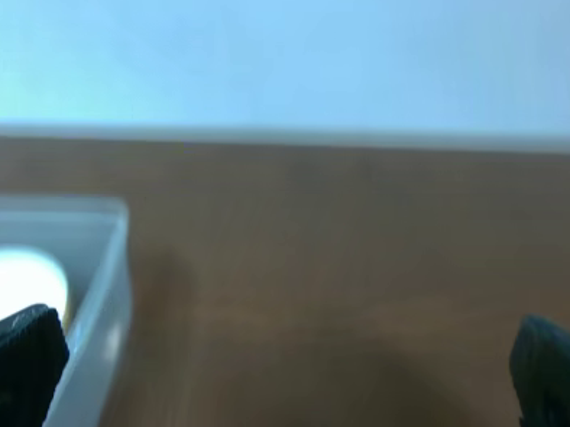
Current distance from fingertips to the white bowl seen at 0,280?
a. 318 millimeters
b. 487 millimeters
a.
Along the approach direction, how far is the container seen at 71,225 past the fingertips?
a. 776 millimeters
b. 224 millimeters
c. 120 millimeters
d. 417 millimeters
b.
With respect to the gripper, is the container seen at 71,225 located on the left or on the right?
a. right
b. left
b.
